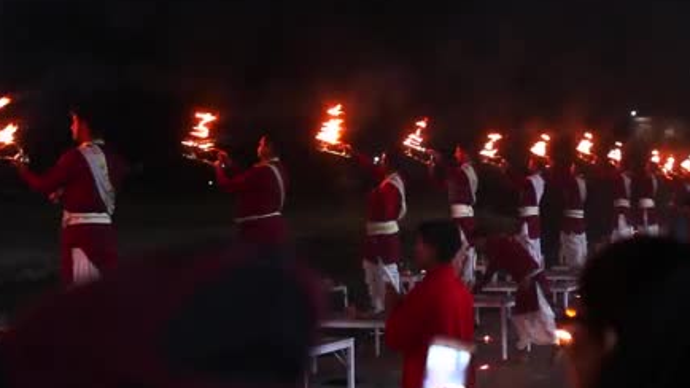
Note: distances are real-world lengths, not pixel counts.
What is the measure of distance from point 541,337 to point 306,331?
1045 cm

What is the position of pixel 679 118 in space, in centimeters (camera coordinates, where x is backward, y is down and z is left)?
(-3564, -244, -1083)

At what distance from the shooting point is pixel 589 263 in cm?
253

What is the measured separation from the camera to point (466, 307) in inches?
204

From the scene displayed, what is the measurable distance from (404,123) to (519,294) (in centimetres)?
675

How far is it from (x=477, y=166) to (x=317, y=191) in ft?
46.9

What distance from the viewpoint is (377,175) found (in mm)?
13175

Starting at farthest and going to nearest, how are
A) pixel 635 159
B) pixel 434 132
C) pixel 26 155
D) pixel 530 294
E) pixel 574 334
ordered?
pixel 635 159
pixel 434 132
pixel 530 294
pixel 26 155
pixel 574 334

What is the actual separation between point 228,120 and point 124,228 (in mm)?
12456

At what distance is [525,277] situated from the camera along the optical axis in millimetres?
11309

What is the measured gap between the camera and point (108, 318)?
1418mm

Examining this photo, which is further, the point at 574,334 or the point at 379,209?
the point at 379,209

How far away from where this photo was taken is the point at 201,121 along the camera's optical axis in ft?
36.0

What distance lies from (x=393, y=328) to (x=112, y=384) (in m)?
3.81

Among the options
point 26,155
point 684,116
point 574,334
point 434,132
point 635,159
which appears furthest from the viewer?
point 684,116

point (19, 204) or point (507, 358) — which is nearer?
point (507, 358)

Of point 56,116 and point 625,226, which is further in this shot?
point 625,226

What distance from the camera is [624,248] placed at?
8.14 ft

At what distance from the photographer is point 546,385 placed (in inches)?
402

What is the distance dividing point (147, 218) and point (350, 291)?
13373mm

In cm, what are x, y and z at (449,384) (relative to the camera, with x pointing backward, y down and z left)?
(-331, 57, -31)

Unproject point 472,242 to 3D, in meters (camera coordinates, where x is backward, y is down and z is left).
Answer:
(-13.71, 0.60, -1.58)

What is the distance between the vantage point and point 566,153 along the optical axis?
71.5ft
